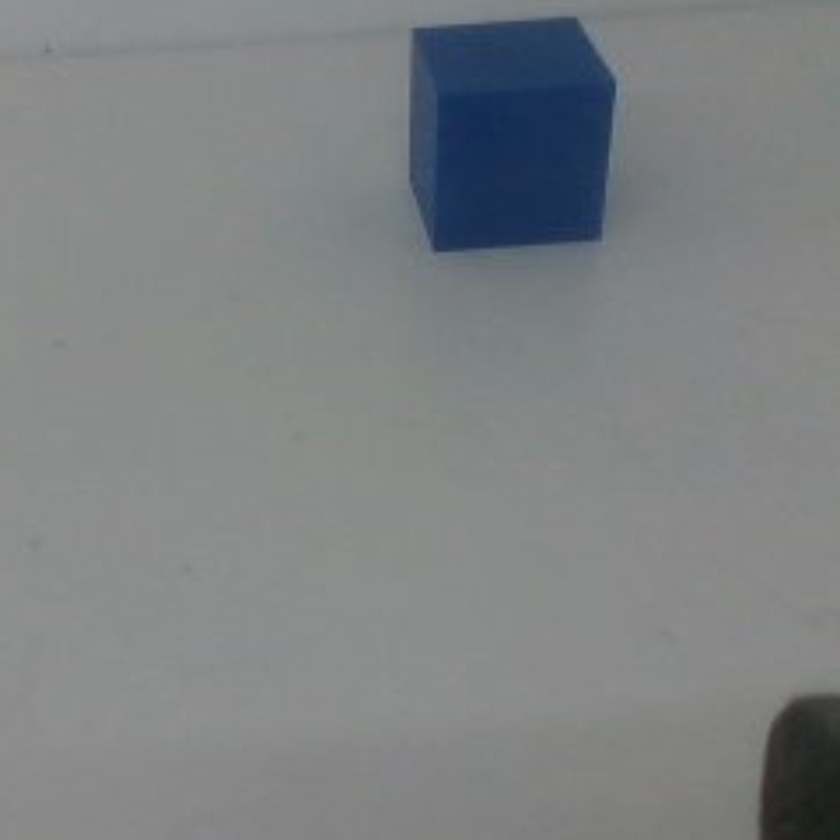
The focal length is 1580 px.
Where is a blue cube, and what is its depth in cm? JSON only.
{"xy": [512, 138], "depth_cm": 44.4}
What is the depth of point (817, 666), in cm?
32.4
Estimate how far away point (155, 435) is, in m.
0.404
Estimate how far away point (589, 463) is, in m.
0.385
